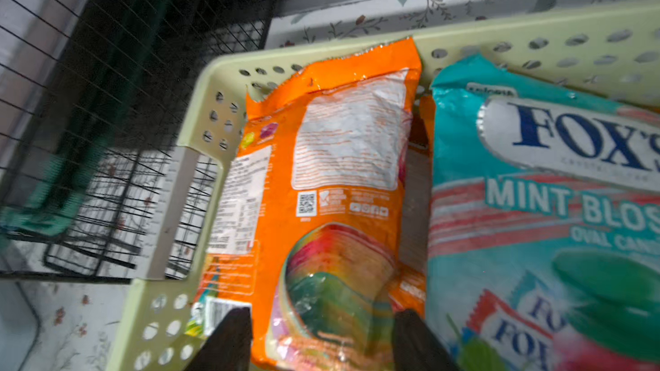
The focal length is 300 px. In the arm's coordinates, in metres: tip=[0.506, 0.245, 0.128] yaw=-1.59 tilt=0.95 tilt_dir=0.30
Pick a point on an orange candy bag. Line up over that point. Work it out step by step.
Orange candy bag: at (303, 240)
Spot straight below the gripper: (355, 319)
Error right in the image: about -0.023 m
Error up in the image: about 0.030 m
Image right, in the arm's axes = (cos(yaw), sin(yaw)) = (cos(-1.59), sin(-1.59)) = (-0.019, -1.000)
Image up, in the arm's axes = (-sin(yaw), cos(yaw)) = (1.000, -0.019)
Move = error right * image right + error up * image up = -0.023 * (-0.019, -1.000) + 0.030 * (1.000, -0.019) = (0.030, 0.022) m
New position = tip + move = (0.506, 0.245) + (0.030, 0.022) = (0.536, 0.267) m
Length of the move = sqrt(0.030^2 + 0.022^2) = 0.037 m
Lined up already (within 0.02 m)? 0.037 >= 0.02, so no
